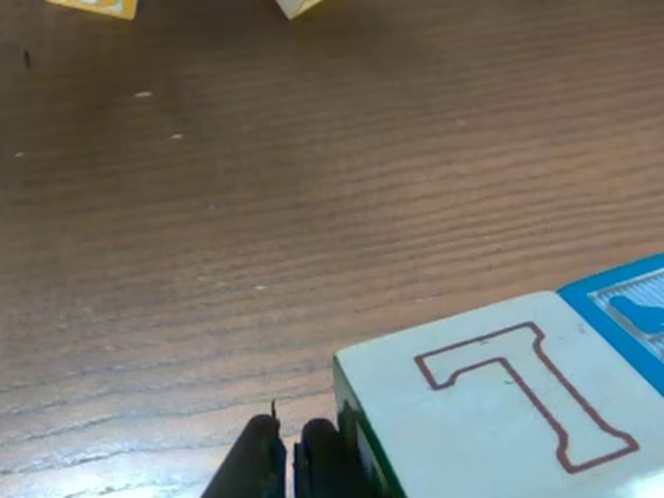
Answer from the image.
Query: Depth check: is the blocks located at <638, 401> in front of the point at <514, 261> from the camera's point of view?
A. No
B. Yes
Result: B. Yes
